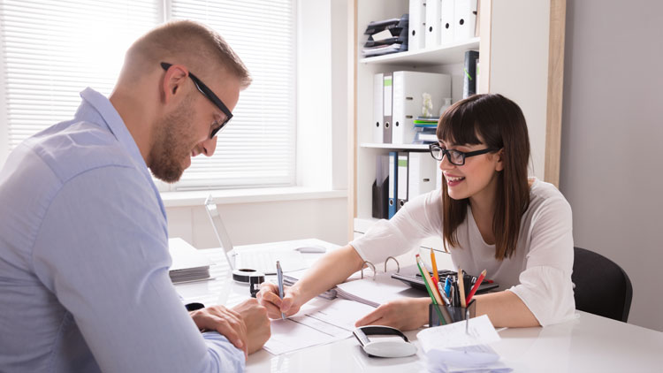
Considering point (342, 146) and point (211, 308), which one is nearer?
point (211, 308)

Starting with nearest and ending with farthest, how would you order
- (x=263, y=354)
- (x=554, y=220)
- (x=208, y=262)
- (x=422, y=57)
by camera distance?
(x=263, y=354) → (x=554, y=220) → (x=208, y=262) → (x=422, y=57)

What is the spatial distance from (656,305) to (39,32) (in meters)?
3.38

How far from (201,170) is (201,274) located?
199cm

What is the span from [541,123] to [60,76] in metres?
2.66

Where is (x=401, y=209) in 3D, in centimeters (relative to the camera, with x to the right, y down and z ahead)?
(23, 8, 170)

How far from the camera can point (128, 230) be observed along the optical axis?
2.34ft

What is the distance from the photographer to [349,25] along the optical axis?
2.75m

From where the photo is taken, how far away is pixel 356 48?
9.02 feet

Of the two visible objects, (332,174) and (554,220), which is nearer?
(554,220)

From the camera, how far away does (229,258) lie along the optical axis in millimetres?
1688

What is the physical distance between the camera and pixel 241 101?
3.61 m

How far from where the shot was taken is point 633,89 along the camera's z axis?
2084 mm

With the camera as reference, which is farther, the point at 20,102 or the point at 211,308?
the point at 20,102

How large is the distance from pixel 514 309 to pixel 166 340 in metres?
0.78

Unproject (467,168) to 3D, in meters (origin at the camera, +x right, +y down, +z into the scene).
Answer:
(0.39, -0.05, 1.48)

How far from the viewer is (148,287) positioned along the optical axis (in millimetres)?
718

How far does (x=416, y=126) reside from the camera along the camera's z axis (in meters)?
2.62

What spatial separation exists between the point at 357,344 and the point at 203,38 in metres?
0.68

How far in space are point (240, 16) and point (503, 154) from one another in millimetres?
2591

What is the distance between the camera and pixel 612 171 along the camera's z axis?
217 cm

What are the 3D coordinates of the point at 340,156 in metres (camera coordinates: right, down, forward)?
(0.06, -0.20, 3.59)

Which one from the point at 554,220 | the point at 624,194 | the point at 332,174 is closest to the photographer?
the point at 554,220
